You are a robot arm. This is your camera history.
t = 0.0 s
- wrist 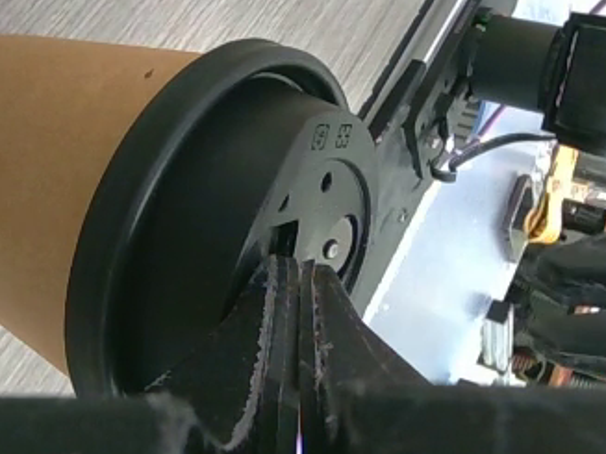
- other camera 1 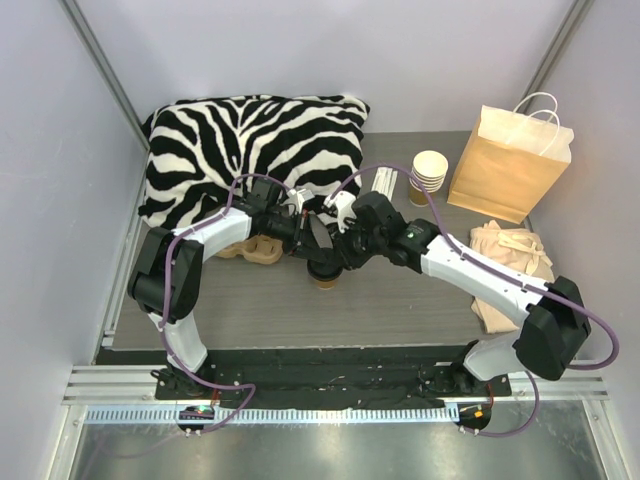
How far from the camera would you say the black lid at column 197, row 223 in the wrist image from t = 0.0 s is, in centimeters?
12.1 cm

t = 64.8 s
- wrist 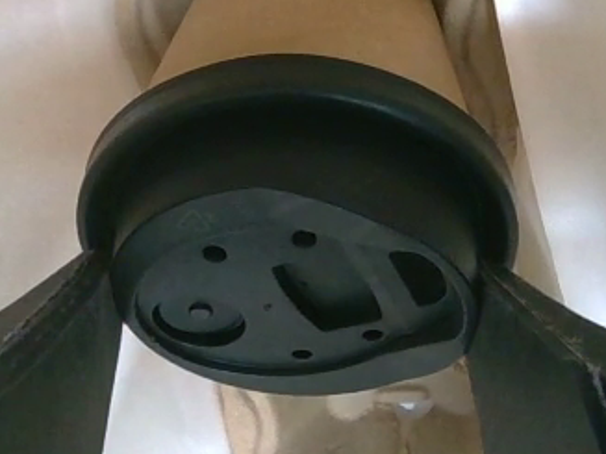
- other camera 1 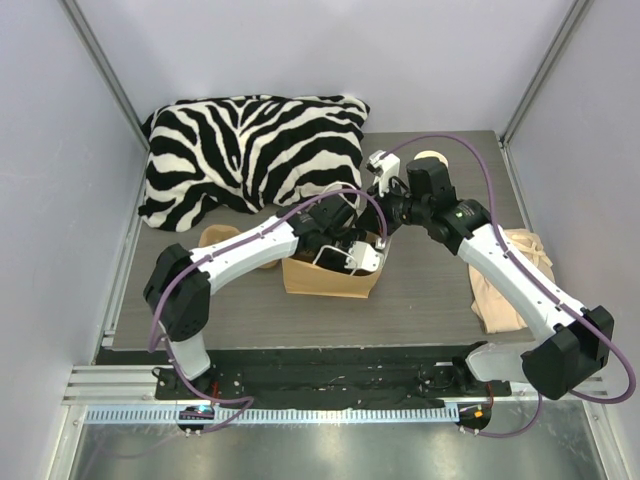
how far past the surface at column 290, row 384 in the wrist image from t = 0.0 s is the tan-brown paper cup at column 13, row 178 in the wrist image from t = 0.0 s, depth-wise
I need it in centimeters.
5.2 cm

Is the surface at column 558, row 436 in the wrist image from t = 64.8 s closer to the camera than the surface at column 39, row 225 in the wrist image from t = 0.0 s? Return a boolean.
true

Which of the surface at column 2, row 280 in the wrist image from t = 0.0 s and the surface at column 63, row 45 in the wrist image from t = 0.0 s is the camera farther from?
the surface at column 63, row 45 in the wrist image from t = 0.0 s

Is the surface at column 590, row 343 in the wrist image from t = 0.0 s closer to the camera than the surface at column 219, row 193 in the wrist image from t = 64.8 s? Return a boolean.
false

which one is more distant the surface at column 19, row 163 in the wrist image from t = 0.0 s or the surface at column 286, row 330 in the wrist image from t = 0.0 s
the surface at column 19, row 163 in the wrist image from t = 0.0 s

